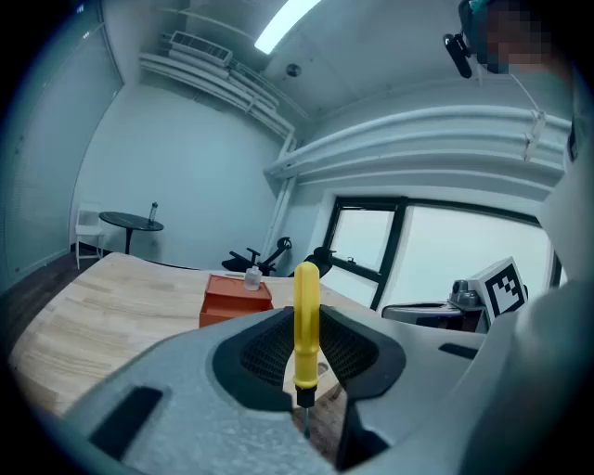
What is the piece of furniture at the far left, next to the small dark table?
A white chair
Is the distance from the camera to point (419,276) smaller than the distance from the camera to point (279,197)?
Yes
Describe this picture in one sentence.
A gripper holds a yellow-handled screwdriver over a wooden table with a red box on it, in a room with pale walls, overhead pipes and windows.
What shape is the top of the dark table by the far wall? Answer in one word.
Round
I need to know: is the screwdriver at pixel (306,325) over 0.05 m from the camera?
Yes
